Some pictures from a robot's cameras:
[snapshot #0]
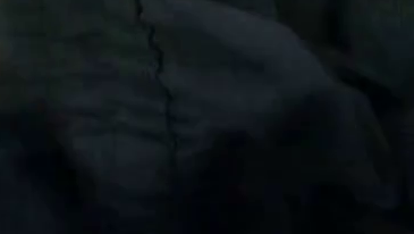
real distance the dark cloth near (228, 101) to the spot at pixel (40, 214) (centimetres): 8
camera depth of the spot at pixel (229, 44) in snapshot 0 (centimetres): 14
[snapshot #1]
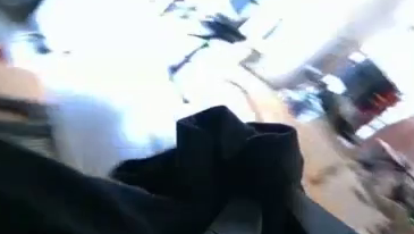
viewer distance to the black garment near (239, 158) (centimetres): 10
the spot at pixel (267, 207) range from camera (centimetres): 9
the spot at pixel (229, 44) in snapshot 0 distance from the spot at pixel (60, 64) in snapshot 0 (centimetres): 7
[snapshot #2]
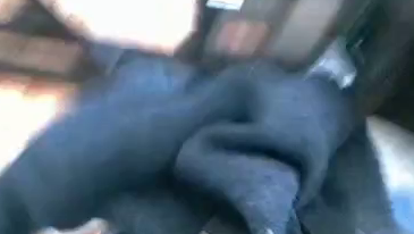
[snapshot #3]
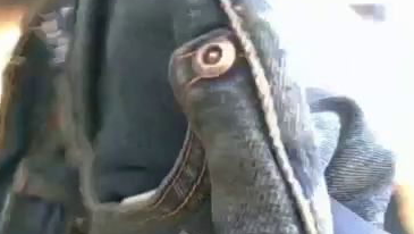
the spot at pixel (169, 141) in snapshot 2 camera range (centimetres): 11
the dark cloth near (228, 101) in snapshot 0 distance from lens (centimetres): 14
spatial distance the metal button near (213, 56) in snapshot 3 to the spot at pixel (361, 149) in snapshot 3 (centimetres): 6
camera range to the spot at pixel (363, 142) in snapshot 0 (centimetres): 12
